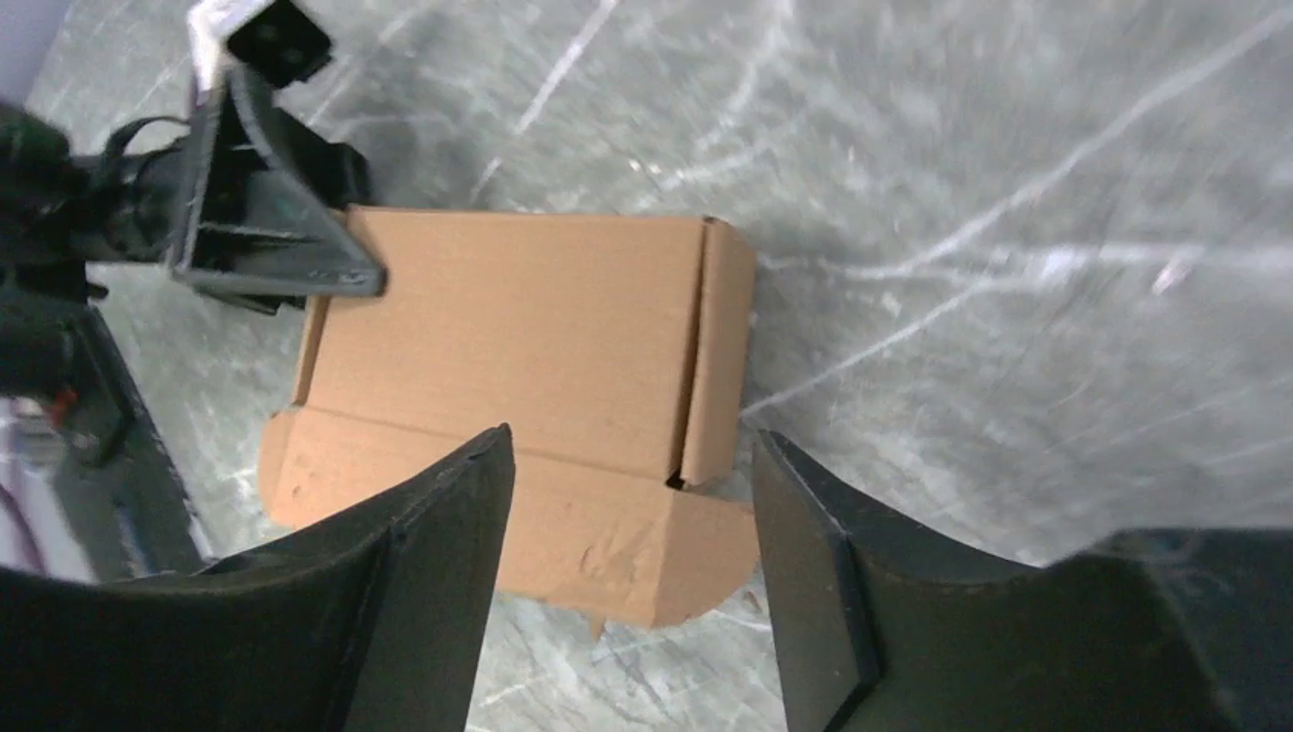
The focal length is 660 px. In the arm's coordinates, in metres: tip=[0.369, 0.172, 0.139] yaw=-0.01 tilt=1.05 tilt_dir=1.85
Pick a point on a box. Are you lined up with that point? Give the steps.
Box: at (558, 324)
Going straight down, the gripper lands at: (790, 443)
Offset right in the image ~ -0.067 m
Offset up in the image ~ 0.044 m
Image right, in the arm's axes = (cos(yaw), sin(yaw)) = (cos(-0.01), sin(-0.01)) = (1.000, -0.010)
Image up, in the arm's axes = (-sin(yaw), cos(yaw)) = (0.010, 1.000)
Move = offset right * image right + offset up * image up = -0.067 * (1.000, -0.010) + 0.044 * (0.010, 1.000) = (-0.067, 0.045) m
Goal = tip + move = (0.369, 0.172) + (-0.067, 0.045) = (0.302, 0.217) m
Distance to move = sqrt((-0.067)**2 + 0.045**2) = 0.081 m
Lined up (within 0.02 m)? 0.081 >= 0.02, so no
